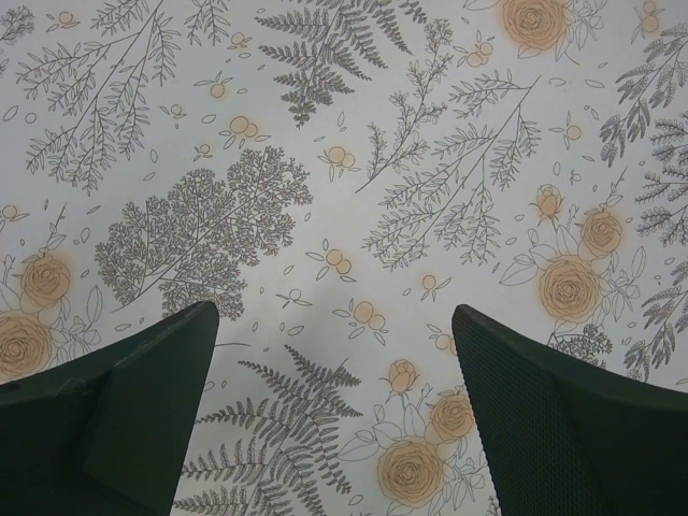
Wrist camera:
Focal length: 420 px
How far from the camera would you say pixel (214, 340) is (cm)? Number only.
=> 14.9
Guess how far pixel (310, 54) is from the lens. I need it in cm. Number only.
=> 25.1
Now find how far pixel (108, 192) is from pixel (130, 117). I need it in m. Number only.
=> 0.046
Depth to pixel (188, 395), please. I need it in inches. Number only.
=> 4.9
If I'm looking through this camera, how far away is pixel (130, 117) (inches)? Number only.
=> 9.6
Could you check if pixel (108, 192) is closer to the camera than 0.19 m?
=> No.
